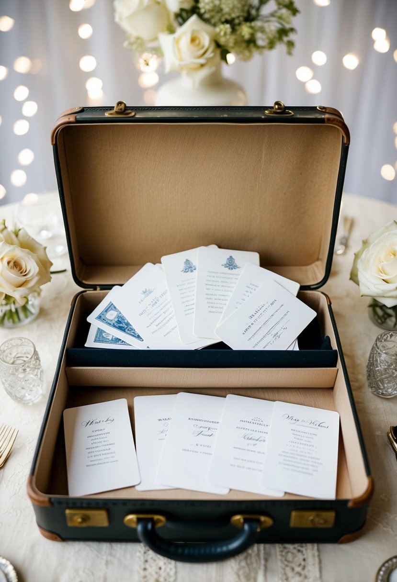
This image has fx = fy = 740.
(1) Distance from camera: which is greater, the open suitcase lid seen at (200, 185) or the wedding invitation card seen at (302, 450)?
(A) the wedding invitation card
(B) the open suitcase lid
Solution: B
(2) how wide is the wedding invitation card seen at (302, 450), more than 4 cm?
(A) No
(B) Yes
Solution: B
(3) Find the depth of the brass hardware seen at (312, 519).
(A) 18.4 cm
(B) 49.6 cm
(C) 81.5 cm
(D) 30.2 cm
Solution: C
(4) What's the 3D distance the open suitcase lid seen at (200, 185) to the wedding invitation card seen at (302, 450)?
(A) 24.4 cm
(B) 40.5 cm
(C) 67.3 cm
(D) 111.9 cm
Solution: B
